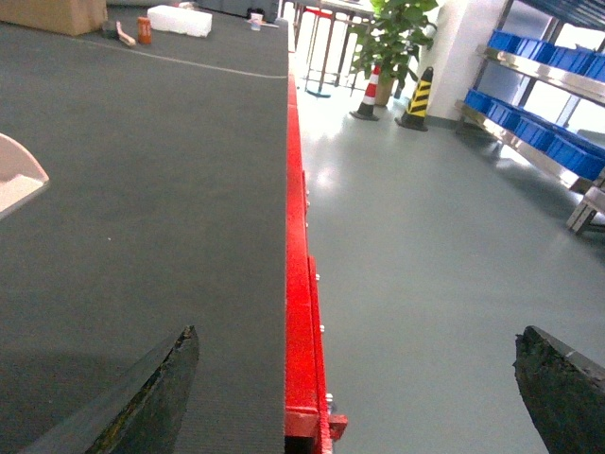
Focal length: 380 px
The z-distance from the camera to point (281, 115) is 100.0 centimetres.
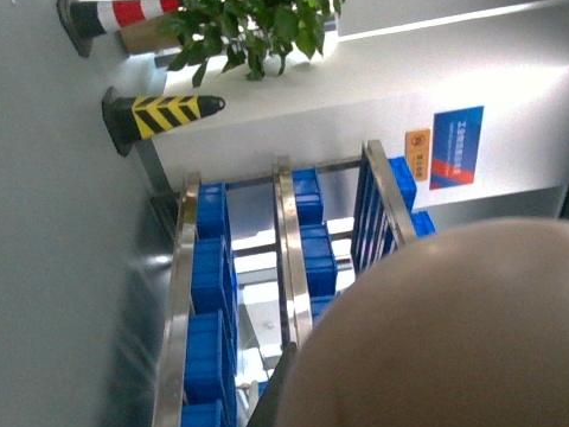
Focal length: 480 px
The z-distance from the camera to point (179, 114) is 273.6 centimetres.
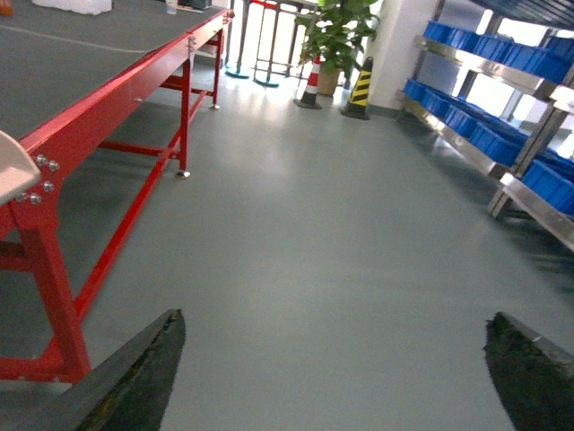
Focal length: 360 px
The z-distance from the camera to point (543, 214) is 207.5 centimetres.
